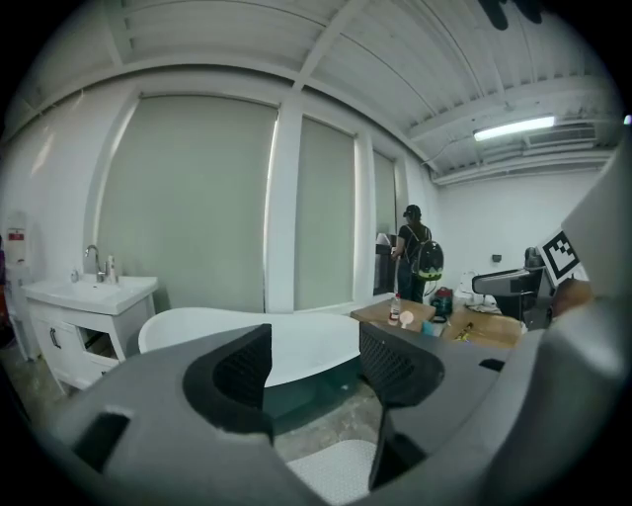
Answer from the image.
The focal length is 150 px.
pixel <371, 315> distance from lens = 108 cm.
range to pixel <281, 245> = 116 cm.
nearest pick (pixel <306, 280>, pixel <276, 213>) = Pixel <276, 213>.
shallower of pixel <212, 229> and pixel <434, 228> = Pixel <212, 229>.
distance between pixel <276, 213> and pixel <212, 229> = 51 cm.
